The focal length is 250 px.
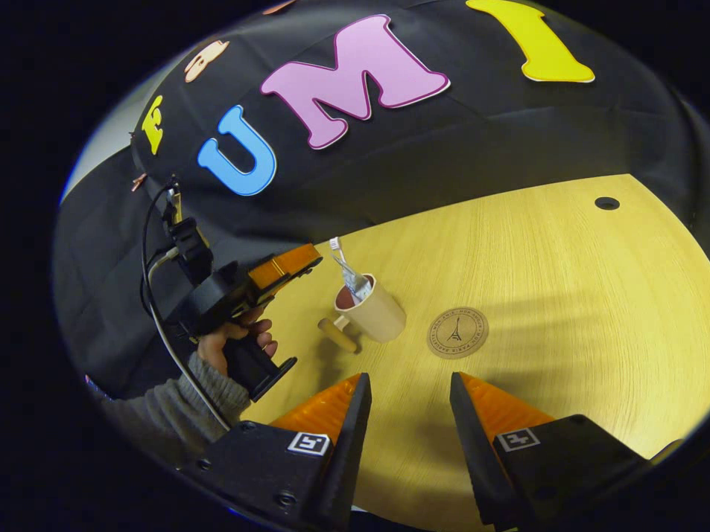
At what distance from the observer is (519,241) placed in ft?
1.073

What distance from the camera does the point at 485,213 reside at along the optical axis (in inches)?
17.93

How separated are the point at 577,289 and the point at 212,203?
1.135 metres

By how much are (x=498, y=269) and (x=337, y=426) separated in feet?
1.093

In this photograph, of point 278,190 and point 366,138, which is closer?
point 366,138

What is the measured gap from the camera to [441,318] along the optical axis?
1.042 ft

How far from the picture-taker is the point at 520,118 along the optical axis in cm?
29.6

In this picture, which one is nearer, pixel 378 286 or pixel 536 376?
pixel 536 376

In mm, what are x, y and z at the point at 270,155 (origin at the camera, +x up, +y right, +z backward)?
(351, -256, -584)

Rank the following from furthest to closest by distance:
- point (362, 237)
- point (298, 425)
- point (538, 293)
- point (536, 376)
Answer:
point (362, 237) > point (538, 293) > point (536, 376) > point (298, 425)

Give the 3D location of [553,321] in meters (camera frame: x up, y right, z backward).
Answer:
(-0.073, 0.221, -0.193)

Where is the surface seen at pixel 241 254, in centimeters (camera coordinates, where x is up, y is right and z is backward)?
(6.5, -54.0, -103.1)

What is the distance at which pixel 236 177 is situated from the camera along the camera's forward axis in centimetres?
68.1

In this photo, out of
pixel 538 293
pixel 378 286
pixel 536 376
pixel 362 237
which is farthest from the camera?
pixel 362 237

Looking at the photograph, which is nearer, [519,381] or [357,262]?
[519,381]

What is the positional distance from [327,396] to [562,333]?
0.808ft

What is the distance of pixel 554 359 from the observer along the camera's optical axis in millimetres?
162

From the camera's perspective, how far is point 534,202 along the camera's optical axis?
374mm

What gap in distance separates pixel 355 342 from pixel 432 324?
0.144 metres

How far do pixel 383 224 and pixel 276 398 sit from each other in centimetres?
61.0

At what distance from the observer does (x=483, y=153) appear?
1.330 ft

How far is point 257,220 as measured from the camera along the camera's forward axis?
2.797 ft

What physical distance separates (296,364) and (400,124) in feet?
2.011
